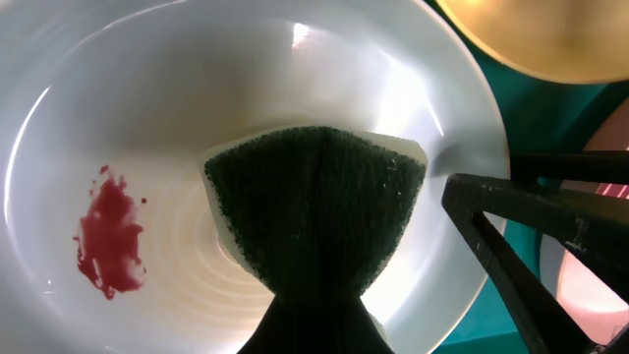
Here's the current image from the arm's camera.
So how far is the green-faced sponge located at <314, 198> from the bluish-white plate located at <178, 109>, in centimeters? 6.4 cm.
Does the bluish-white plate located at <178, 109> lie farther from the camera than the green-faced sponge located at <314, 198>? Yes.
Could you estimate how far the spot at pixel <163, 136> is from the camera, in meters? 0.105 m.
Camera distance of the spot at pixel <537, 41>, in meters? 0.116 m.
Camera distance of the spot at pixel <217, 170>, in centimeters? 6.2 cm.
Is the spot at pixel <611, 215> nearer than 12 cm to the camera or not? Yes.
